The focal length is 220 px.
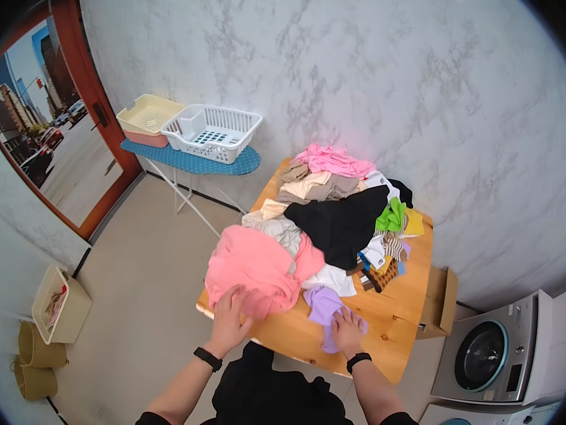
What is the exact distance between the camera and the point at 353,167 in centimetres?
76.1

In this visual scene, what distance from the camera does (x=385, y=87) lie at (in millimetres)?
549

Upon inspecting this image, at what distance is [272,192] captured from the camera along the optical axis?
2.674 ft

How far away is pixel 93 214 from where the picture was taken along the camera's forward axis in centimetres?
141.5

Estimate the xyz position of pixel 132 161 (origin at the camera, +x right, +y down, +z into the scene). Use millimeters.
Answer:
(-1477, -529, 1741)

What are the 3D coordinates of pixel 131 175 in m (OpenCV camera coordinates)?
(-1.525, -0.399, 1.793)

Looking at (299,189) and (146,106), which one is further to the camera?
(146,106)

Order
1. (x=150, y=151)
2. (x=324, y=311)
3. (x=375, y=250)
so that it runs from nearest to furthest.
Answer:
(x=324, y=311) < (x=375, y=250) < (x=150, y=151)

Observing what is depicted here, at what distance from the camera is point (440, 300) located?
91.9 cm

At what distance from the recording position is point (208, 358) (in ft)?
1.158

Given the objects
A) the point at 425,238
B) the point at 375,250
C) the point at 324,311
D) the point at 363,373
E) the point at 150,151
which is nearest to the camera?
the point at 363,373

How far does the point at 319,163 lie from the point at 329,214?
21.2cm

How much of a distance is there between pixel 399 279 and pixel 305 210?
0.426 m

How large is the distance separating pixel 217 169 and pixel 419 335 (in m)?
1.309

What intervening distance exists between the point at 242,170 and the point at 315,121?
0.349 meters

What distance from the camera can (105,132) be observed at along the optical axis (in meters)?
1.219

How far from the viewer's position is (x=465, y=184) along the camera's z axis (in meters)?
0.605

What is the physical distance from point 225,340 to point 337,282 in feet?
1.340

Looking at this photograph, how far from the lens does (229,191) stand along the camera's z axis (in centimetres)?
146.1

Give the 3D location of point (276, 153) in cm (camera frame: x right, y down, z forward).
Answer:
(-3.2, -27.7, 100.4)

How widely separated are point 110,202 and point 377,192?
2.175 metres

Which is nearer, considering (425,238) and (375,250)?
(375,250)
